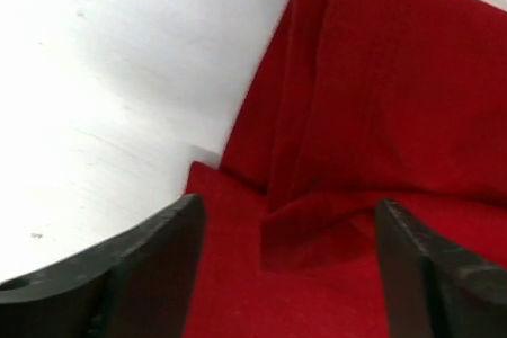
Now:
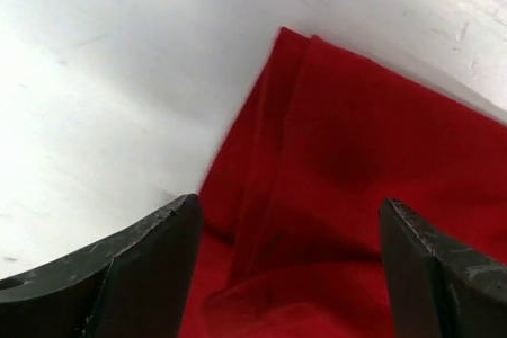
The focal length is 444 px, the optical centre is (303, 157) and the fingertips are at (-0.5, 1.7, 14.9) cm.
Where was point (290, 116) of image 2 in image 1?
[322, 41]
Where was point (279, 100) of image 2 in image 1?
[311, 25]
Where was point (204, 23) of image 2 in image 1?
out of view
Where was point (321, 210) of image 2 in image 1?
[359, 144]
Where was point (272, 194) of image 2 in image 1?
[305, 133]
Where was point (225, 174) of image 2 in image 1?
[256, 117]
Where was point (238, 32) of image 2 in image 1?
out of view
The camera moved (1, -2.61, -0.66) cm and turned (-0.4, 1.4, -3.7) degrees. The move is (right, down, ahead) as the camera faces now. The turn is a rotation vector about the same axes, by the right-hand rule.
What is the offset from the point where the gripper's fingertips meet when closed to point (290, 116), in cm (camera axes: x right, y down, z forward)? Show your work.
Same point in image 1: (322, 41)
Lens distortion: small
Without the rotation = (322, 41) rotated by (0.4, -1.4, 3.7) degrees = (319, 39)
Shift in y = 39 - 116 = -77 px
Pixels from centre = 39 - 157 = -118 px
Depth = (focal length * move down - pixels from centre * move ahead) / shift = (444 * (-2.61) - (-118) * (-0.66)) / (-77) = (-1158.84 - 77.88) / (-77) = -1236.72 / (-77) = 16.1 cm
Right of the camera = (x - centre x) * depth / focal length = (290 - 303) * 16.1 / 444 = -0.5 cm
Down from the camera = (y - centre y) * depth / focal length = (116 - 157) * 16.1 / 444 = -1.5 cm
Offset = (right, down, depth) - fingertips = (-0.5, -1.5, 16.1) - (-0.5, 1.7, 14.9) = (0.0, -3.2, 1.2) cm
Between the fingers? no
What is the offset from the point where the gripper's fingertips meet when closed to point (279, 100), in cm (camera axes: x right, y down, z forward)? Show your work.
Same point in image 1: (311, 25)
Lens distortion: small
Without the rotation = (311, 25) rotated by (0.4, -1.4, 3.7) degrees = (309, 22)
Shift in y = 22 - 100 = -78 px
Pixels from centre = 22 - 157 = -135 px
Depth = (focal length * move down - pixels from centre * move ahead) / shift = (444 * (-2.61) - (-135) * (-0.66)) / (-78) = (-1158.84 - 89.1) / (-78) = -1247.94 / (-78) = 16.0 cm
Right of the camera = (x - centre x) * depth / focal length = (279 - 303) * 16.0 / 444 = -0.9 cm
Down from the camera = (y - centre y) * depth / focal length = (100 - 157) * 16.0 / 444 = -2.1 cm
Offset = (right, down, depth) - fingertips = (-0.9, -2.1, 16.0) - (-0.5, 1.7, 14.9) = (-0.4, -3.8, 1.1) cm
Between the fingers? no
